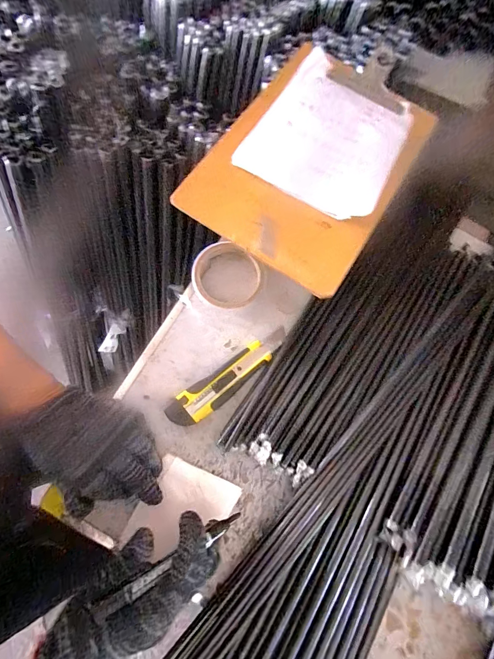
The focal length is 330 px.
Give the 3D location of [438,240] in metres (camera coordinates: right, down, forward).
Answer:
(0.265, -0.123, 0.453)

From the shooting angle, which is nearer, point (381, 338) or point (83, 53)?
point (381, 338)

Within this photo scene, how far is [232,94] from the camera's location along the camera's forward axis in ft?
1.922

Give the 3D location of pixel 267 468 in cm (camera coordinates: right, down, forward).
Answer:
(2.3, 16.2, 38.3)

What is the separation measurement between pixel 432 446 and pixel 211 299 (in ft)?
1.007

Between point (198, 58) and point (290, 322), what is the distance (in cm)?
49.2

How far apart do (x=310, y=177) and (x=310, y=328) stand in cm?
17.6

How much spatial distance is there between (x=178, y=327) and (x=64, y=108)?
471 millimetres

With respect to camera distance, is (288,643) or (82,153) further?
(82,153)

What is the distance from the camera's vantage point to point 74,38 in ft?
1.913

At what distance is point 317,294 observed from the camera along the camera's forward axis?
1.074 feet

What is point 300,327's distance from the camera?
0.420 m

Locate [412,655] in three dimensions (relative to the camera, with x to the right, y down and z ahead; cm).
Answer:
(17.4, 34.2, 34.4)

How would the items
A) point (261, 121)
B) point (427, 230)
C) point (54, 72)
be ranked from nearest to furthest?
1. point (261, 121)
2. point (427, 230)
3. point (54, 72)

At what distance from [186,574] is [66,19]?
846 mm

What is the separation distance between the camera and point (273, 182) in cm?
35.8

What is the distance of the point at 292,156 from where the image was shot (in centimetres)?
36.6

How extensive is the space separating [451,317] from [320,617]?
0.367m

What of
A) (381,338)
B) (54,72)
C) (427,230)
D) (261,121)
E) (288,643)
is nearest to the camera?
(288,643)

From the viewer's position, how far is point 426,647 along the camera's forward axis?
0.347m

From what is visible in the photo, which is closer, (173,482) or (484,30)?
(173,482)

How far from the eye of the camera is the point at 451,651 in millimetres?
347

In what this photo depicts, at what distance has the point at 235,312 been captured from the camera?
1.414 ft
